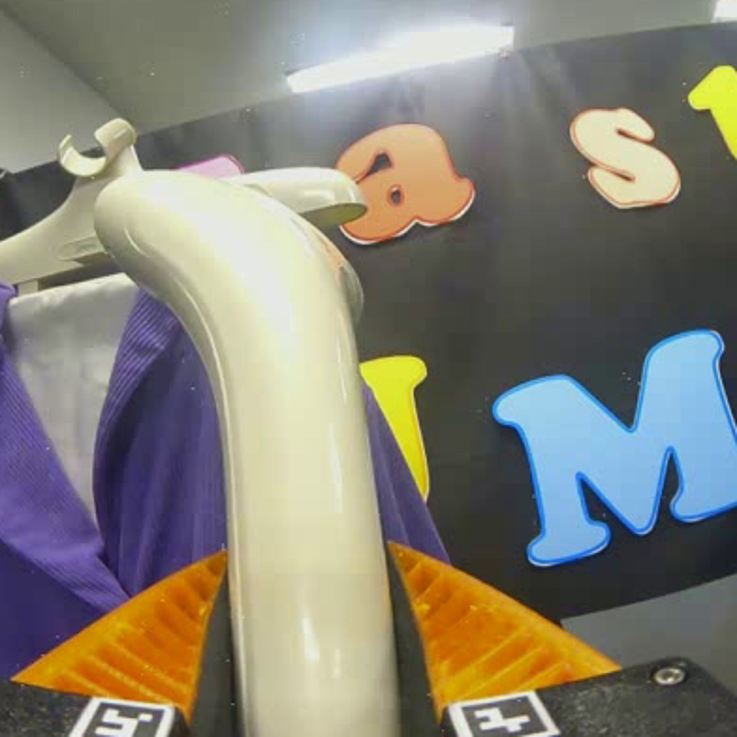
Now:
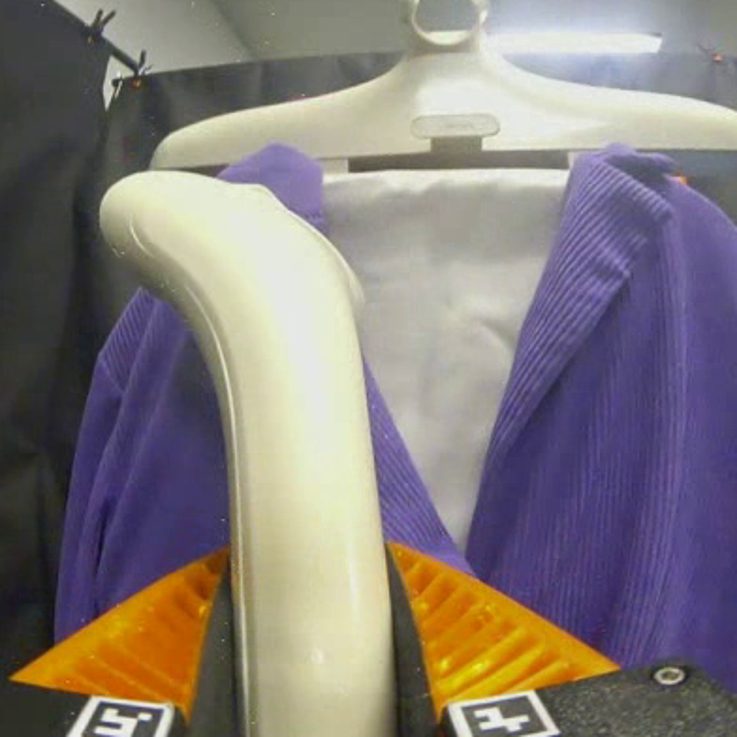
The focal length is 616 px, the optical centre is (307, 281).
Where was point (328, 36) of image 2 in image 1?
[193, 92]
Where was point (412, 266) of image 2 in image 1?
[57, 349]
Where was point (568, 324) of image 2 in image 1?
[123, 378]
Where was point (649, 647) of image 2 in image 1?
hidden
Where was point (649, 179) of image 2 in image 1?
hidden
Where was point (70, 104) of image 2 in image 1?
out of view
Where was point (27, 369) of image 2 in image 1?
out of view
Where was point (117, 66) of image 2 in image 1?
out of view
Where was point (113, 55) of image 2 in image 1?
out of view
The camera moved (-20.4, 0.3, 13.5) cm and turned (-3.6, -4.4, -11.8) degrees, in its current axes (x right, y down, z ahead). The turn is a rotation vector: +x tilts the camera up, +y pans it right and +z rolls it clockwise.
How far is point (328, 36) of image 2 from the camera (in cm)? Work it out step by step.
Same point in image 1: (193, 92)
Lens distortion: too large to triangulate
Depth by eye ≈ 285.7 cm
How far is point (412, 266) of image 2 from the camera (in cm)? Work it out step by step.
Same point in image 1: (57, 349)
Lens distortion: too large to triangulate
Depth by eye ≈ 29.7 cm
